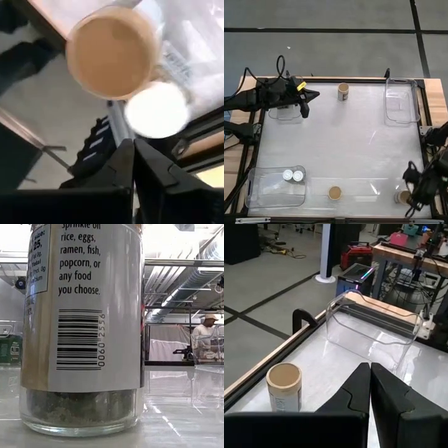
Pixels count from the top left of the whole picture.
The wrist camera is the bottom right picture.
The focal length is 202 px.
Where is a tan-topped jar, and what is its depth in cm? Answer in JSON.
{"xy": [285, 387], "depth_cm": 33.4}
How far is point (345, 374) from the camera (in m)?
0.520
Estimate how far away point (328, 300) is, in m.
2.593
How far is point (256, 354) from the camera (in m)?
1.699
